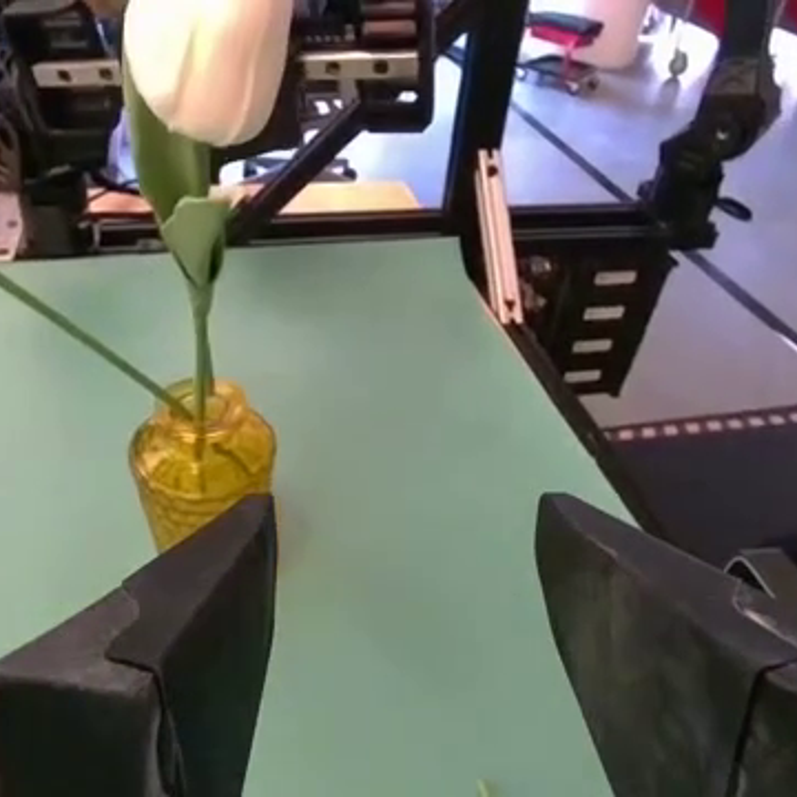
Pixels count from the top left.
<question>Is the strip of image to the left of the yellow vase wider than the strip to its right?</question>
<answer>no</answer>
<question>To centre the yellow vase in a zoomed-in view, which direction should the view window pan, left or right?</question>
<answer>left</answer>
